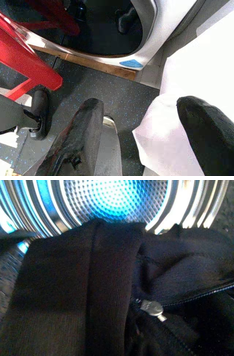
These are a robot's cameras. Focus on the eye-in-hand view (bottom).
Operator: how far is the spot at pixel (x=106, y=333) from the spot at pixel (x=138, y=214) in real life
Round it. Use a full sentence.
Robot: The real-world distance between the spot at pixel (x=138, y=214) and the spot at pixel (x=106, y=333) is approximately 47 cm.
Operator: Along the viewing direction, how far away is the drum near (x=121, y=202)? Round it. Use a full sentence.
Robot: The drum near (x=121, y=202) sits 47 cm from the camera.
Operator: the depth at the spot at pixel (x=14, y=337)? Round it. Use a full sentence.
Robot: The spot at pixel (x=14, y=337) appears at a camera distance of 6 cm.
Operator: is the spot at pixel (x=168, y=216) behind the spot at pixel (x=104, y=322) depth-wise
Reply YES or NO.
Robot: YES
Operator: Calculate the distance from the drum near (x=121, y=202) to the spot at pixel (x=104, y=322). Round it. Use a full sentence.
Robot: The segment joining the drum near (x=121, y=202) and the spot at pixel (x=104, y=322) has a length of 47 cm.
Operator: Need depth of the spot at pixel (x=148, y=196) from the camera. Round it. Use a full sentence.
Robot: The picture puts the spot at pixel (x=148, y=196) at a depth of 48 cm.
